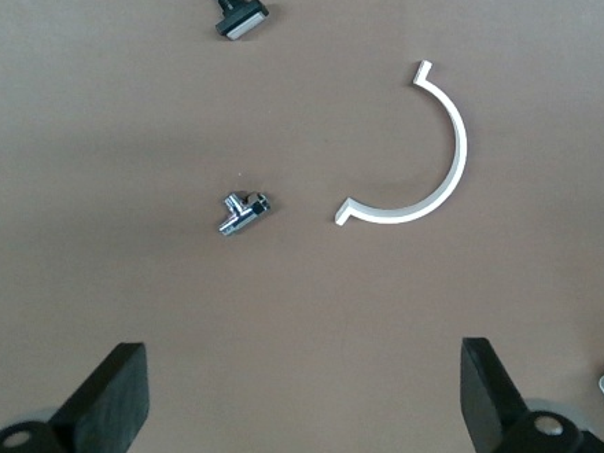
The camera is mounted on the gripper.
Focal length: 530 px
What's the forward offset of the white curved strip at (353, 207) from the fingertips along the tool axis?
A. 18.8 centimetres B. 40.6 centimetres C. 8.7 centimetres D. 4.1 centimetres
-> B
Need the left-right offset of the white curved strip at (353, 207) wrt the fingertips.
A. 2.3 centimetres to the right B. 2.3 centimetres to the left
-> A
